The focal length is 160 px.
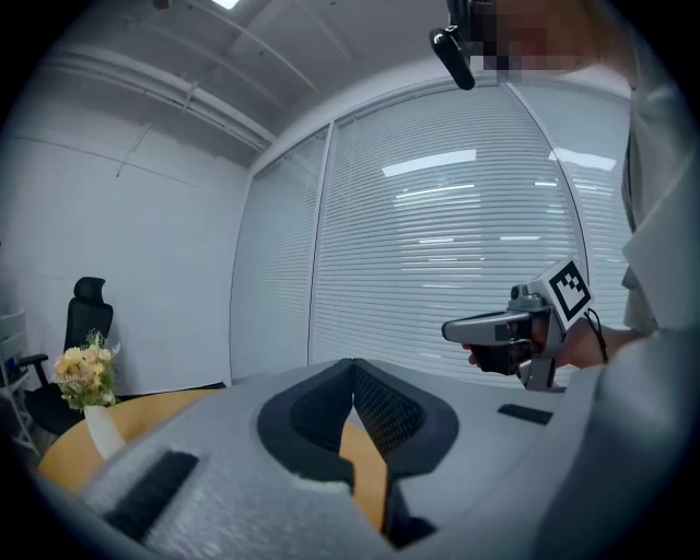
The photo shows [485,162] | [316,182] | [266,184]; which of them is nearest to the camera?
[485,162]

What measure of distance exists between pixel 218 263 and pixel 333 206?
4.732 ft

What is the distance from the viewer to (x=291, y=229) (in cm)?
96.0

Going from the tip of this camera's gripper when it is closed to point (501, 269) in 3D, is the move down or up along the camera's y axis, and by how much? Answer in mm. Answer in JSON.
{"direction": "up", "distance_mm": 83}

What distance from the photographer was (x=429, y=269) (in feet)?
1.800

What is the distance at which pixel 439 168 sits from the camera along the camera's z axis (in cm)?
55.5

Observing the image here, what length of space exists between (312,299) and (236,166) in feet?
6.669

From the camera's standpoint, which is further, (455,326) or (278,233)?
(278,233)

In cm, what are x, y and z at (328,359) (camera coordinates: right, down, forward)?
(-10.3, 37.9, 72.6)

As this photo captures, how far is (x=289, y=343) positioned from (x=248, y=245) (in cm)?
94.7

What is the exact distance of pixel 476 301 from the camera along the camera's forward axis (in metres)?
0.454

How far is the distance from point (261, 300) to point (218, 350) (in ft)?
3.255

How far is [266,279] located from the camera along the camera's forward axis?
3.437ft

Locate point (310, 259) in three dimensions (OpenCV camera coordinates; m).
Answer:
(-0.202, -0.095, 0.808)

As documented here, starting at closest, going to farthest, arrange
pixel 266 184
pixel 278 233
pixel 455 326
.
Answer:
pixel 455 326 → pixel 278 233 → pixel 266 184

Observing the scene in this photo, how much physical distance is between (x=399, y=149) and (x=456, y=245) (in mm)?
548

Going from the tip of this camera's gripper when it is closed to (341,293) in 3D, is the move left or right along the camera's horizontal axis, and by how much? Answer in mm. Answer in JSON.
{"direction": "left", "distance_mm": 47}

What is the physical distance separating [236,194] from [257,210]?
27.10 inches

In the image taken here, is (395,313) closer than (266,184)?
Yes

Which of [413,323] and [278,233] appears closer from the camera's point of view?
[413,323]

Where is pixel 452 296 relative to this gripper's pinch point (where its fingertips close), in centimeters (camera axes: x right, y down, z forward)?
(33.0, 0.8, 38.8)

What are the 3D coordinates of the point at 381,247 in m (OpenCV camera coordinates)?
(0.124, -0.126, 0.655)

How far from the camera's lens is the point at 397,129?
0.677m

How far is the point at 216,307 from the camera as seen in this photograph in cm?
139.1

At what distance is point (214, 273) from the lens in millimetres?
1413

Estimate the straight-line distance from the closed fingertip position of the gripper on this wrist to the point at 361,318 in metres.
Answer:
0.567

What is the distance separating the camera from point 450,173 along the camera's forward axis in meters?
0.531
